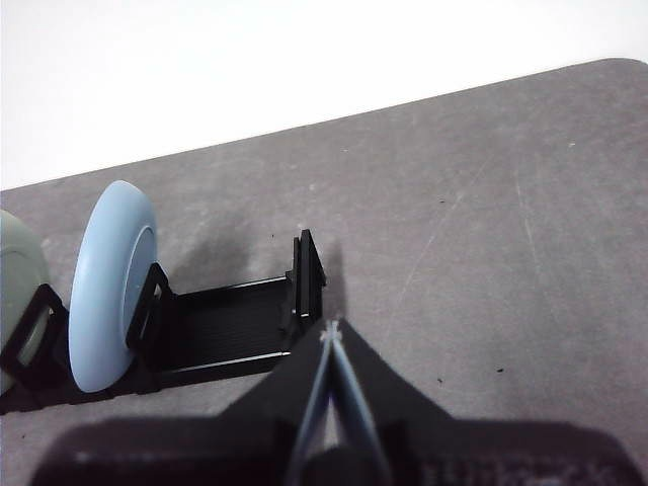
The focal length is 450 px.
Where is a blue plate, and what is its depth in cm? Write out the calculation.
Position in the image: (117, 252)
Opposite edges: (85, 391), (134, 186)
Apparent size = √((134 − 85)² + (391 − 186)²) = 211 px
Real size ≈ 18.3 cm
Depth = focal length × real size ÷ apparent size = 450 × 18.3 ÷ 211 = 39.0 cm
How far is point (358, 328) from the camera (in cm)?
47.1
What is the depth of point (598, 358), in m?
0.394
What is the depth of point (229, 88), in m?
0.779
